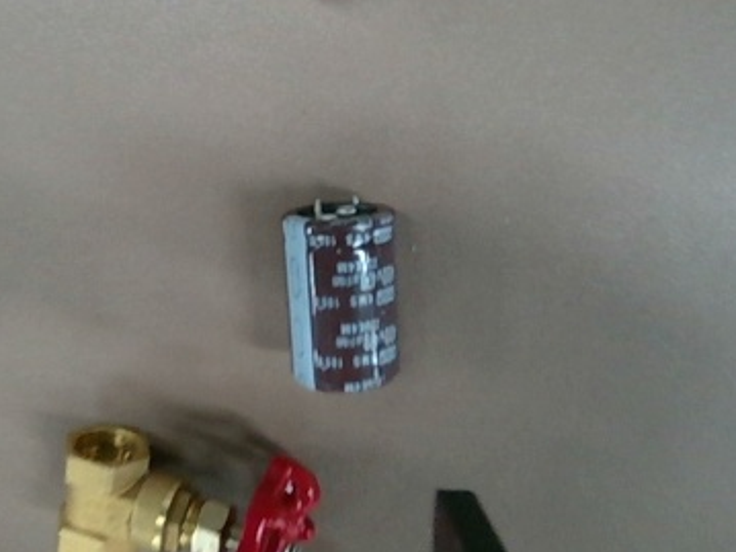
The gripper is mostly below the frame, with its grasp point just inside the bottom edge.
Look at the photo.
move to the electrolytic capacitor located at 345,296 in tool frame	32 millimetres right; 43 millimetres up; 43 millimetres forward.
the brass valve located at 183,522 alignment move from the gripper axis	12 millimetres left; 23 millimetres down.
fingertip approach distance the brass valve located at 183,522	57 millimetres.
